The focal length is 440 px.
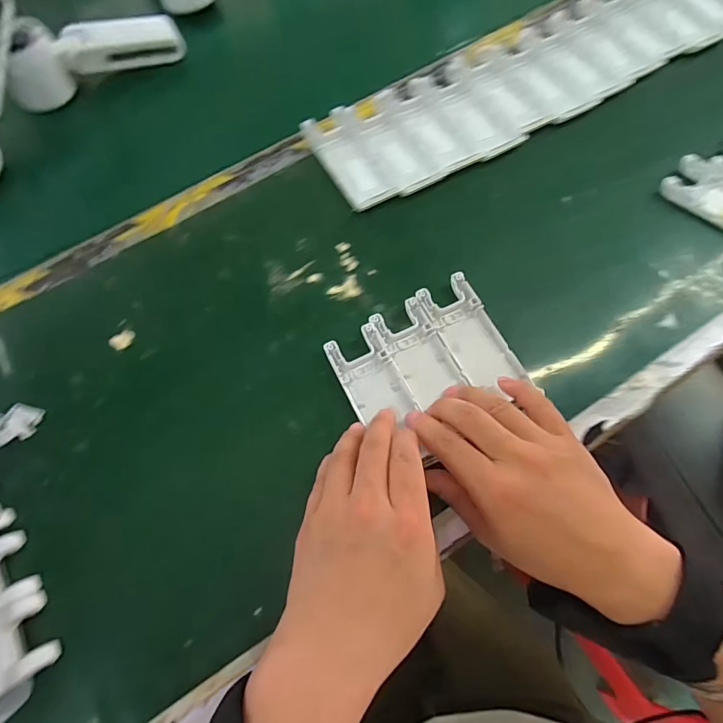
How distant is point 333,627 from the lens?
0.194 metres

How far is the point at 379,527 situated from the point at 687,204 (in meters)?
0.359

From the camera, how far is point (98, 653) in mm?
237

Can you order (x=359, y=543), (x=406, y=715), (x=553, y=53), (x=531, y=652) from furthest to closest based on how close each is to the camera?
1. (x=553, y=53)
2. (x=531, y=652)
3. (x=406, y=715)
4. (x=359, y=543)

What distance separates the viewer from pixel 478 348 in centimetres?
32.0

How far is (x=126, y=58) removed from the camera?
426 millimetres

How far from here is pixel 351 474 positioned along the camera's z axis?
0.794ft

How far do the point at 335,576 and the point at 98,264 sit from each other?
30.7 centimetres

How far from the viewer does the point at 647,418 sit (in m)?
0.461

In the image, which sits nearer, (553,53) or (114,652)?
(114,652)

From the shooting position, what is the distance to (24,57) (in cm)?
37.9

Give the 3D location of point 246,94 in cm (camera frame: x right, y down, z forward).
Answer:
(-14.6, -33.6, 55.2)

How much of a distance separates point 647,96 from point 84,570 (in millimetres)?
566

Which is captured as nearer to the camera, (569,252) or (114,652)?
(114,652)

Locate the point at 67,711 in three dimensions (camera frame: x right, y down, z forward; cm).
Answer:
(-15.9, 19.0, 22.6)

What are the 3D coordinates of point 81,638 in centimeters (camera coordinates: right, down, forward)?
(-15.9, 15.7, 23.7)

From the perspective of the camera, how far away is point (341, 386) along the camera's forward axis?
0.305 m

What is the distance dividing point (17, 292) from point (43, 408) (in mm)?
116

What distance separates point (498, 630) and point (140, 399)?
1.075 ft

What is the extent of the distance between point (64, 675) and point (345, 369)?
23.9 cm

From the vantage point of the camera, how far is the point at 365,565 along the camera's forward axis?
0.202 m

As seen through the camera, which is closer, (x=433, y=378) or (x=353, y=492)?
(x=353, y=492)

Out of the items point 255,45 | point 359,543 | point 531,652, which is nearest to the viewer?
point 359,543
